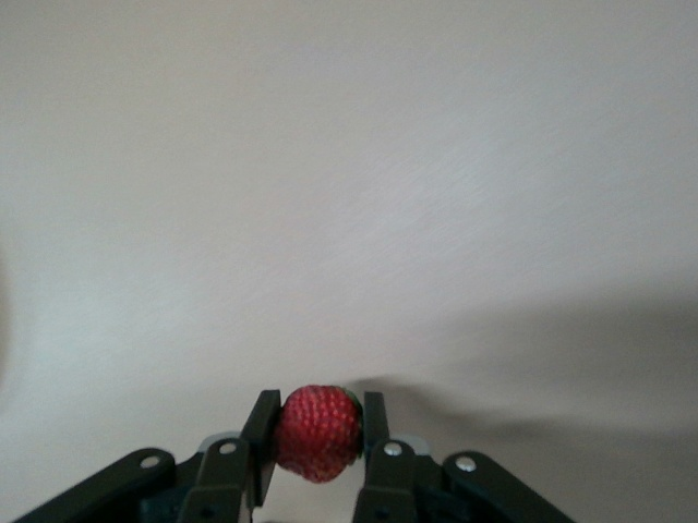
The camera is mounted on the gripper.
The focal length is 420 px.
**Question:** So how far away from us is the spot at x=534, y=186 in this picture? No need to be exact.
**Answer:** 159 millimetres.

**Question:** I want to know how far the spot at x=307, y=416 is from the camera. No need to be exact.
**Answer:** 141 millimetres.

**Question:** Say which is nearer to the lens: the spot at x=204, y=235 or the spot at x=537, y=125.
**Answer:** The spot at x=537, y=125.

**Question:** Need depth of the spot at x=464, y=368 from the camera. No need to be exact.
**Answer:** 171 millimetres.

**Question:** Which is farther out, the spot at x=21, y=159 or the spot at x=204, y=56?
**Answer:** The spot at x=21, y=159.

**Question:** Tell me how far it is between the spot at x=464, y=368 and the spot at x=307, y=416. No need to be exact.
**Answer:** 68 millimetres.

